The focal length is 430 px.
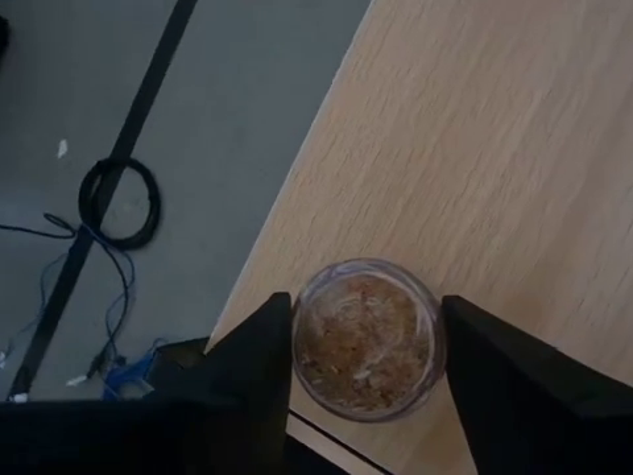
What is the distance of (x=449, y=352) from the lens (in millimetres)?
95

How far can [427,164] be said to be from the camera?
0.479 ft

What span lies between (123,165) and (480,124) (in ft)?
4.489

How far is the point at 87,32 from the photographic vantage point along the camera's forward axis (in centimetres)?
143.6

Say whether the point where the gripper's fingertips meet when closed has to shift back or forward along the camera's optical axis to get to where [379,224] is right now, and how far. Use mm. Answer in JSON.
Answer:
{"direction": "forward", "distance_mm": 41}

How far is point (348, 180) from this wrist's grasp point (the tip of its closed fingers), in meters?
0.061

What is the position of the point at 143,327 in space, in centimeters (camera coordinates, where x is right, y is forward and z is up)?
(-50.2, 125.4, -26.2)

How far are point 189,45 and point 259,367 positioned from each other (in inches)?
56.26

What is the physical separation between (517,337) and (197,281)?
120.4 cm

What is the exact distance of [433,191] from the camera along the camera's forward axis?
0.475 ft

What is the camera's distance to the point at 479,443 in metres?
0.081

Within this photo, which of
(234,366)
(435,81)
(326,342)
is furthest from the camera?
(435,81)

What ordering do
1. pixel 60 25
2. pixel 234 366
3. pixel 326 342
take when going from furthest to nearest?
1. pixel 60 25
2. pixel 326 342
3. pixel 234 366

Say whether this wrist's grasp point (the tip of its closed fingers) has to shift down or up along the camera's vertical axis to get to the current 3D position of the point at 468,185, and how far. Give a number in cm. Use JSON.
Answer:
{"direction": "up", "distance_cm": 3.8}

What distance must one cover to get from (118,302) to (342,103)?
130.0cm

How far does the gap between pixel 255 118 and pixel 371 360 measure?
3.930 ft

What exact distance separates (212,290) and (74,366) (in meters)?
0.517

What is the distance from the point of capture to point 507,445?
0.071 meters

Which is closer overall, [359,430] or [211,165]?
[359,430]

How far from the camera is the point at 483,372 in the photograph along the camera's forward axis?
78mm

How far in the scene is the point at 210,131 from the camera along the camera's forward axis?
125.6 centimetres

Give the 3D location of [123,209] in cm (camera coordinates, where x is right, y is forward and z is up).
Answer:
(-58.4, 131.6, 8.6)

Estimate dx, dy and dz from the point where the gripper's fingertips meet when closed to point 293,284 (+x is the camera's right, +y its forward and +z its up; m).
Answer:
(-0.023, 0.049, 0.003)

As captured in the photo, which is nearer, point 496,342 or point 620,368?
point 496,342

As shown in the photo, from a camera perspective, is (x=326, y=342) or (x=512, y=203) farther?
(x=512, y=203)

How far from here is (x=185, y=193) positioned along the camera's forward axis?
1259 millimetres

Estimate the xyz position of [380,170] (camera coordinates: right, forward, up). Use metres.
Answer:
(0.023, 0.151, 0.024)
